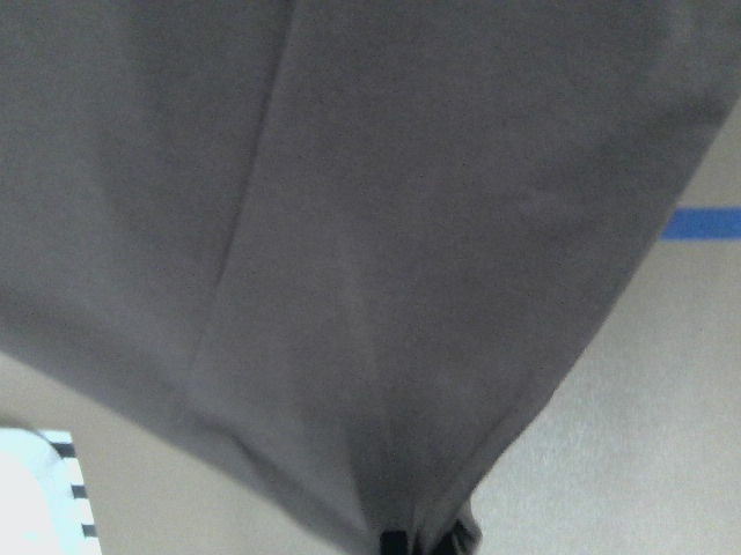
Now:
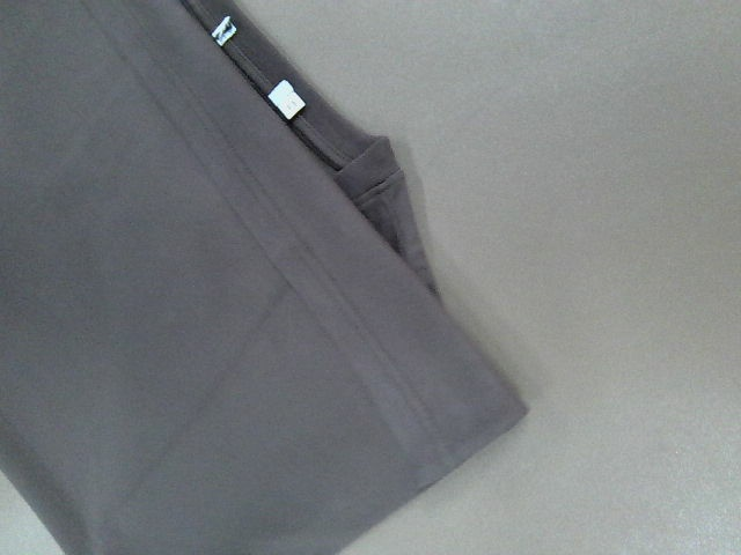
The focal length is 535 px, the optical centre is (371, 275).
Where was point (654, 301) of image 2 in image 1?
out of view
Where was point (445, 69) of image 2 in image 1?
out of view
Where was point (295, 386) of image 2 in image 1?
out of view
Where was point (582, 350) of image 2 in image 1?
out of view
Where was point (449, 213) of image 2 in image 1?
out of view
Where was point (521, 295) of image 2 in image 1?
out of view
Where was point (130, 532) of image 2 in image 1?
out of view
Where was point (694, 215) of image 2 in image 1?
out of view
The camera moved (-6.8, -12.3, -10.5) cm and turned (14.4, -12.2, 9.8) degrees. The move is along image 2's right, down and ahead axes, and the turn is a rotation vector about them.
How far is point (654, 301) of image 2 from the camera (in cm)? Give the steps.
In image 1: out of view, so can't triangulate
Depth by eye ≈ 25.0 cm
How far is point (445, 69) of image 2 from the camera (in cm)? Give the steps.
In image 1: out of view, so can't triangulate
Depth by eye ≈ 26.6 cm
